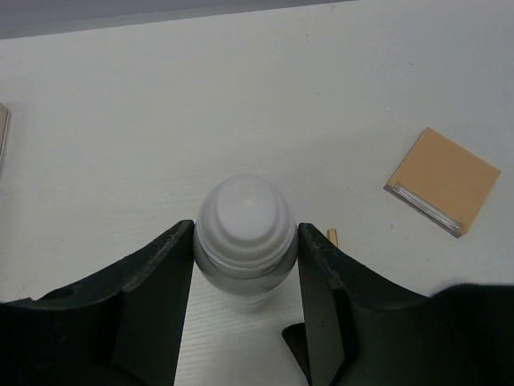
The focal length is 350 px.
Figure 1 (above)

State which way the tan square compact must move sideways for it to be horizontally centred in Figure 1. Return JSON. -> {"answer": "left"}
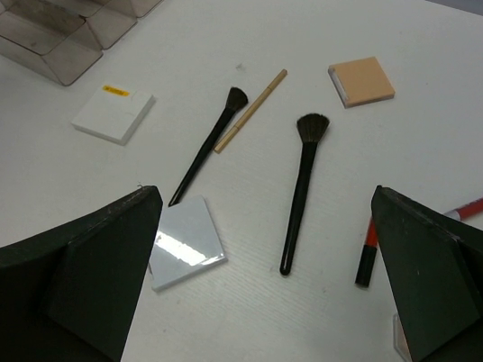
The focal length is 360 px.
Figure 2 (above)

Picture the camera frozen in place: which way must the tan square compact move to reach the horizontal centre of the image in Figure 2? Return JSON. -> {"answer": "left"}
